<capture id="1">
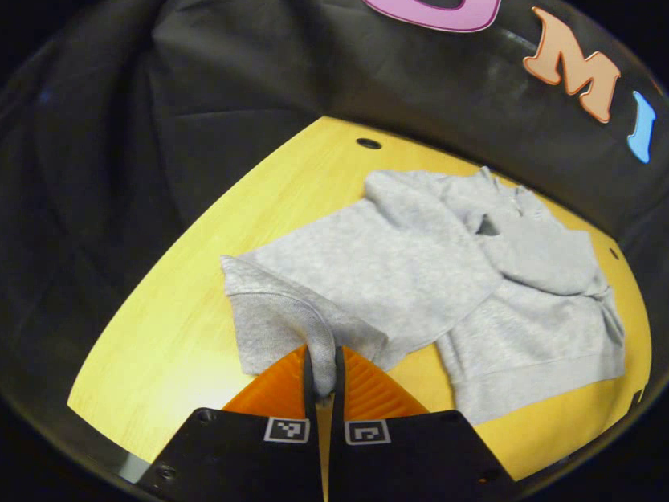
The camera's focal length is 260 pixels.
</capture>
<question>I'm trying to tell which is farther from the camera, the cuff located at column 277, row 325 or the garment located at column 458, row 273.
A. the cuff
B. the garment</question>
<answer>B. the garment</answer>
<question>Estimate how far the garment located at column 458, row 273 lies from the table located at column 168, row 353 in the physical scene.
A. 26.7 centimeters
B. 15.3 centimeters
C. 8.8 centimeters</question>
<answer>A. 26.7 centimeters</answer>
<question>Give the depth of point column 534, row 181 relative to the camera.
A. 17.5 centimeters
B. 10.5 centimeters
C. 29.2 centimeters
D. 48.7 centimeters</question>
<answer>D. 48.7 centimeters</answer>
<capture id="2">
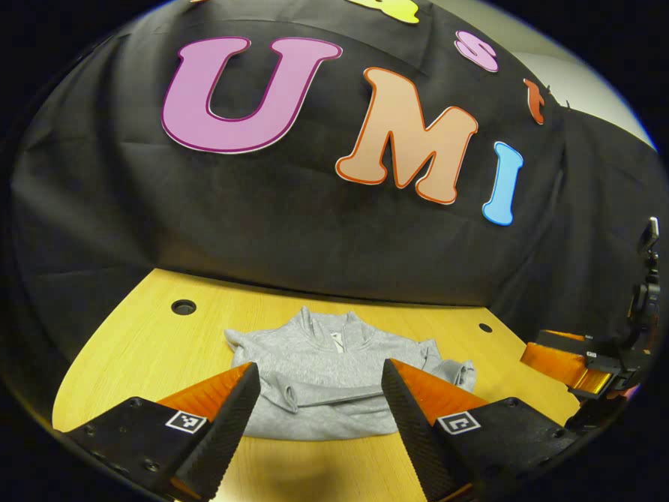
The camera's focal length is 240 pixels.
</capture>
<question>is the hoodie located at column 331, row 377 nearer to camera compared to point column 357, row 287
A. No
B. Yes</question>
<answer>B. Yes</answer>
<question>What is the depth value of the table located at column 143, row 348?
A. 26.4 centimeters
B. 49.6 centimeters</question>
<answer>A. 26.4 centimeters</answer>
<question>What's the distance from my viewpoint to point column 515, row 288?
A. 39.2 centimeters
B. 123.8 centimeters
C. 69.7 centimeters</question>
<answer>C. 69.7 centimeters</answer>
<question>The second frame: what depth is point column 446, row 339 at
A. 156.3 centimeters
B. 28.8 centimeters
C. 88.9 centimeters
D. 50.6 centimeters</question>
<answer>D. 50.6 centimeters</answer>
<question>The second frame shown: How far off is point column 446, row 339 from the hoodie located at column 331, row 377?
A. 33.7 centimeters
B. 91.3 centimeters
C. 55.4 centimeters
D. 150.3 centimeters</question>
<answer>A. 33.7 centimeters</answer>
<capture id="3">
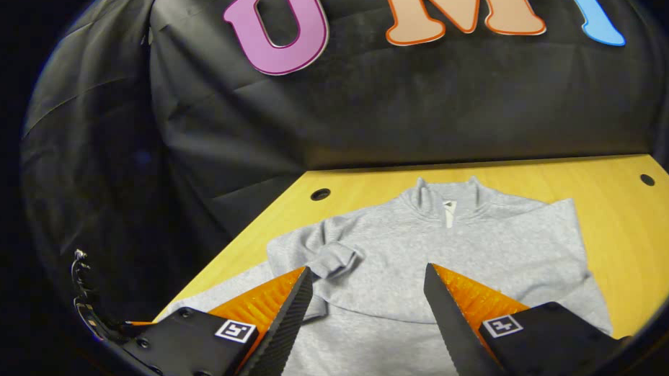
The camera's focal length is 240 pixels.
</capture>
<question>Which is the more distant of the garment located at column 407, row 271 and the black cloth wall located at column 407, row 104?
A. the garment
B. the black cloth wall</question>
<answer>B. the black cloth wall</answer>
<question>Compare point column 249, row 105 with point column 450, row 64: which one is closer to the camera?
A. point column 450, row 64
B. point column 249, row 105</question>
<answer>A. point column 450, row 64</answer>
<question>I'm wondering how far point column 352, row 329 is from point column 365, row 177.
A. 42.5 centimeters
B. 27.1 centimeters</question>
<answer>A. 42.5 centimeters</answer>
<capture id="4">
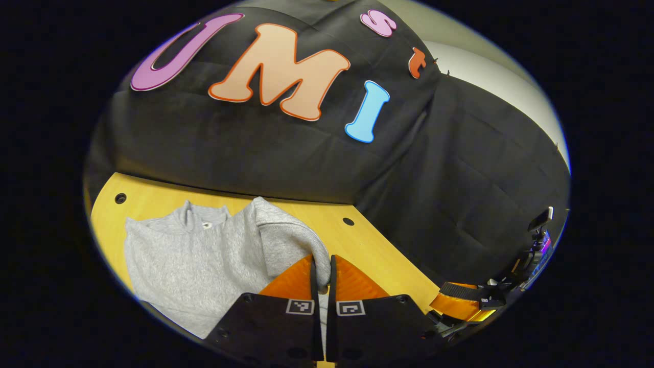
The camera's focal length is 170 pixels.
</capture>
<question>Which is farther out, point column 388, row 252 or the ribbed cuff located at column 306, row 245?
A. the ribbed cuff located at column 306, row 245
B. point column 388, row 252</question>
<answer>B. point column 388, row 252</answer>
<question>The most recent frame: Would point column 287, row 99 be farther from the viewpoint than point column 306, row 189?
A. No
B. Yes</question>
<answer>A. No</answer>
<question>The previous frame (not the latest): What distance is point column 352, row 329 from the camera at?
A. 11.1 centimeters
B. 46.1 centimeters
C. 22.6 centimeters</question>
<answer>C. 22.6 centimeters</answer>
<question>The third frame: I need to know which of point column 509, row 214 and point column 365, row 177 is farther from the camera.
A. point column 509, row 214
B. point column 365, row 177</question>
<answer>B. point column 365, row 177</answer>
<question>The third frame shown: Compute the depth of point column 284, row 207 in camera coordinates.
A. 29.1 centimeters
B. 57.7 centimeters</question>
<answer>B. 57.7 centimeters</answer>
